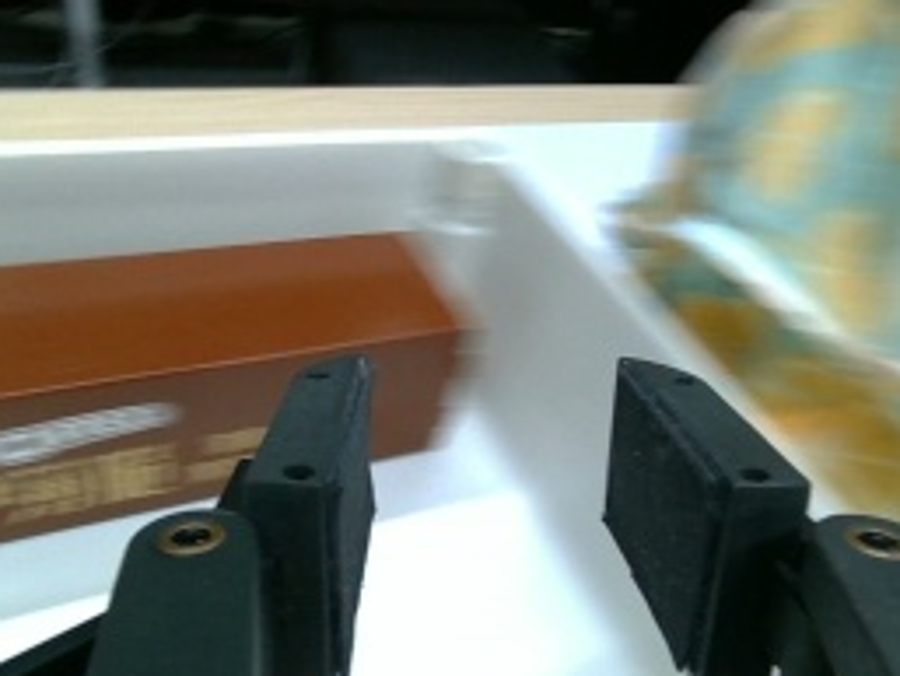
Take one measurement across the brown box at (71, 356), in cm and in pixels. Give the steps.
True span ≈ 6.6 cm
Edges: (64, 265), (86, 520)
Span in the image = √((86 - 64)² + (520 - 265)²) = 256 px
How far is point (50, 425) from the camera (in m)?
0.18
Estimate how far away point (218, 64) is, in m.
1.82
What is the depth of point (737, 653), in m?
0.08
